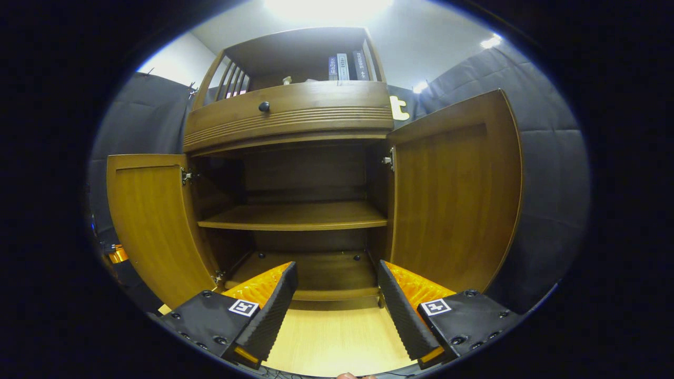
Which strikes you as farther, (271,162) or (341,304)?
(271,162)

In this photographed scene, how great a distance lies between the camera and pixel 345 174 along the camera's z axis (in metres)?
0.677

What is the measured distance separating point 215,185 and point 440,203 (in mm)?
615

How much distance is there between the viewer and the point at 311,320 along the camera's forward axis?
1.237ft

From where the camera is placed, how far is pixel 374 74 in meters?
0.404

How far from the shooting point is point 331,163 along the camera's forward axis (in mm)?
667

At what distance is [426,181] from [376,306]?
1.607ft

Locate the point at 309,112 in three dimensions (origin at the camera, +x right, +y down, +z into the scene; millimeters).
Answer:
(-59, -192, 314)

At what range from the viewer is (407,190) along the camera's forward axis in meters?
0.298

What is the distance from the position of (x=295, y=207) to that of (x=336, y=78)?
504mm

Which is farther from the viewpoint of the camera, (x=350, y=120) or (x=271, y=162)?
(x=271, y=162)

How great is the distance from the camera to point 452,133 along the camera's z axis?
0.160 meters

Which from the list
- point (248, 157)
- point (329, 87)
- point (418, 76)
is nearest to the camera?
point (329, 87)

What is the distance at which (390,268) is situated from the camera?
123 millimetres

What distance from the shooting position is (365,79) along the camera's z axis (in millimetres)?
408

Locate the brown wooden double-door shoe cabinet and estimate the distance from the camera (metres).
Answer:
(295, 120), 0.315 metres

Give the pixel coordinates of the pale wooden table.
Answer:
(337, 337)

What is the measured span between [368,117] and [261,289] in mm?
365

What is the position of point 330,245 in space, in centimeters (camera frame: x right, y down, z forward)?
(-3.5, 25.8, 71.6)
